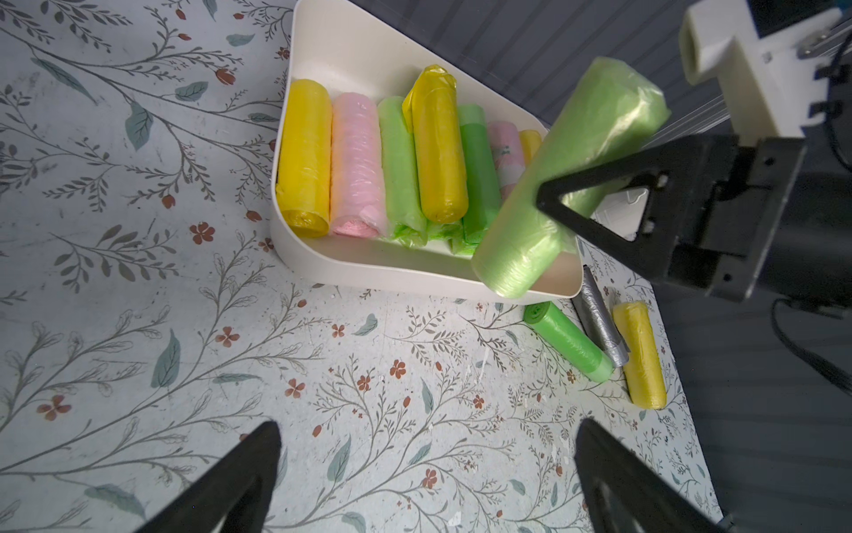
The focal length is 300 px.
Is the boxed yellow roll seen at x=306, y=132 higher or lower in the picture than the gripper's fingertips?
higher

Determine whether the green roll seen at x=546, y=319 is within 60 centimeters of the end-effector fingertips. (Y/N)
Y

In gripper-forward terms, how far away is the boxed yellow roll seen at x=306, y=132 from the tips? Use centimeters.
21.3

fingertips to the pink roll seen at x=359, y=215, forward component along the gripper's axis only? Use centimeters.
18.5

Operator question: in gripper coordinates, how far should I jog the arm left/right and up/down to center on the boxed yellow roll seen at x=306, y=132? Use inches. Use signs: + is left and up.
[4.0, 2.7]

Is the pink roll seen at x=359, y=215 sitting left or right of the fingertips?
left

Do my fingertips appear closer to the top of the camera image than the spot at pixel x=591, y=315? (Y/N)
N

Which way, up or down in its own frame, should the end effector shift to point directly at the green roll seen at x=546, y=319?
down

